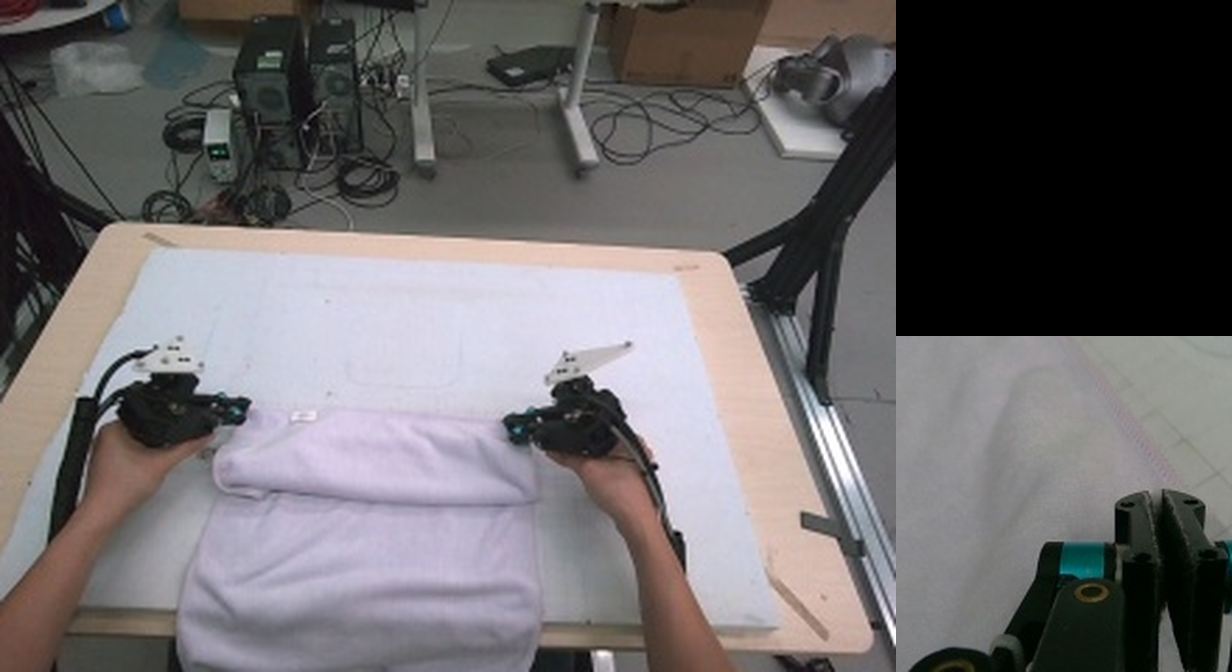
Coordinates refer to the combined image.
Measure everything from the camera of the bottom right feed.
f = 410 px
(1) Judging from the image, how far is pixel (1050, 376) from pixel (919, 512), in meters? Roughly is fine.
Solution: 0.08 m
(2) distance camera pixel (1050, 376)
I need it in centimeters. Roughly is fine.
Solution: 18 cm
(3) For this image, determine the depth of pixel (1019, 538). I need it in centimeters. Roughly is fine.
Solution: 13 cm
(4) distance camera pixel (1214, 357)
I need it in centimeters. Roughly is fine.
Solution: 17 cm
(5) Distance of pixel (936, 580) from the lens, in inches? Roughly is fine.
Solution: 6 in
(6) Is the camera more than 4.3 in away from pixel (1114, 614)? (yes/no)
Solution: No
